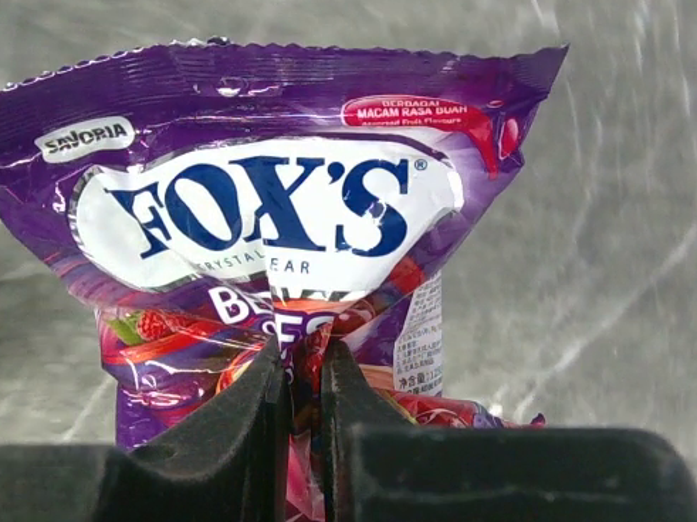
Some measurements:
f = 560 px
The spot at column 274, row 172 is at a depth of 11.7 cm.
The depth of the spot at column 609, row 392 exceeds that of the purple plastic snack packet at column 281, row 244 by 21.2 cm.
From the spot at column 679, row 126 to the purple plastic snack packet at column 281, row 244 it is 32.6 cm.
